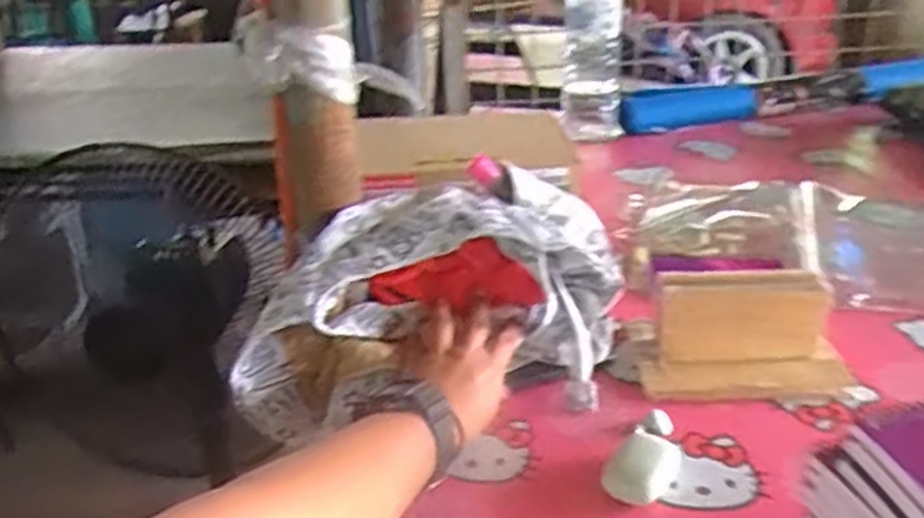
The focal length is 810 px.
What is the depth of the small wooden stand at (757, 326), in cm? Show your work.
Endpoints: (638, 373), (849, 371)
True size ≈ 16.4 cm
Size in the image = √((849 − 638)² + (373 − 371)²) = 211 px
Depth = focal length × true size ÷ size in the image = 810 × 16.4 ÷ 211 = 63.0 cm
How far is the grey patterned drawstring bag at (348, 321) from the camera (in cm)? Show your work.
Endpoints: (237, 356), (624, 282)
True size ≈ 32.3 cm
Size in the image = √((624 − 237)² + (356 − 282)²) = 394 px
Depth = focal length × true size ÷ size in the image = 810 × 32.3 ÷ 394 = 66.4 cm
